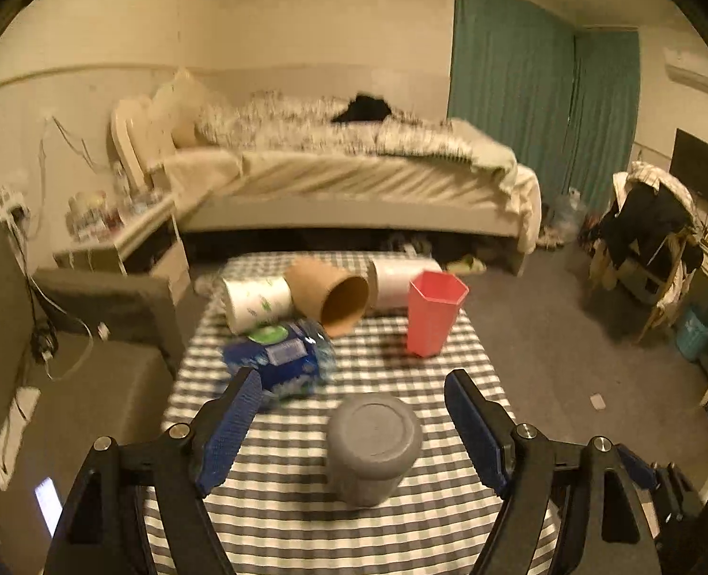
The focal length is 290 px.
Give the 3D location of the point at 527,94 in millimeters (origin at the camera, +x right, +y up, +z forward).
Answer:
(1807, 2030, 2157)

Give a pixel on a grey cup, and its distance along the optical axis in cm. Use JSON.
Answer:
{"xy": [373, 448], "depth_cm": 16.5}

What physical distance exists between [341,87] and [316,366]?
8.596 feet

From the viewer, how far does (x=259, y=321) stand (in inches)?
13.99

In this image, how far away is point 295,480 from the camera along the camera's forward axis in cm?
22.4

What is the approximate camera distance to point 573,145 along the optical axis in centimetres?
234.0

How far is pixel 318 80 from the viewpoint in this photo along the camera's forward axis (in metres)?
2.086

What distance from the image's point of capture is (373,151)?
1.162 m

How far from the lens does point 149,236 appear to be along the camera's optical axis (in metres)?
1.047

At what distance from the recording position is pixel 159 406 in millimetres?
569

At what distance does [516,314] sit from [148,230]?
5.338 ft

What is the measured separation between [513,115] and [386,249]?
7.685 feet

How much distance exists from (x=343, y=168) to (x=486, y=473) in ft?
4.054

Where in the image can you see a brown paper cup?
(332, 296)

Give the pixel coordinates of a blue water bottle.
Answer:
(287,358)

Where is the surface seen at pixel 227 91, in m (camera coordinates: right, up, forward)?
(-1.136, 1.784, 2.035)

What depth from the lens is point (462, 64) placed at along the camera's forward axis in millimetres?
2035

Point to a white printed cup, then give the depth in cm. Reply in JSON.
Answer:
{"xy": [256, 303], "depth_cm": 34.9}

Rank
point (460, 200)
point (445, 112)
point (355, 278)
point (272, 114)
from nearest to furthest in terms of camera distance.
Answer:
point (355, 278)
point (460, 200)
point (272, 114)
point (445, 112)

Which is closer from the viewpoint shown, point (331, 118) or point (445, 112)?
point (331, 118)

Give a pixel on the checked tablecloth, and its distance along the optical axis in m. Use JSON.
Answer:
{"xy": [292, 531], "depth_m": 0.182}

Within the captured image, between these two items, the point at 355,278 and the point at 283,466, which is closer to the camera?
the point at 283,466

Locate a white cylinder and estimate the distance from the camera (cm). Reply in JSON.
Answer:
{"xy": [399, 279], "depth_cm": 39.6}
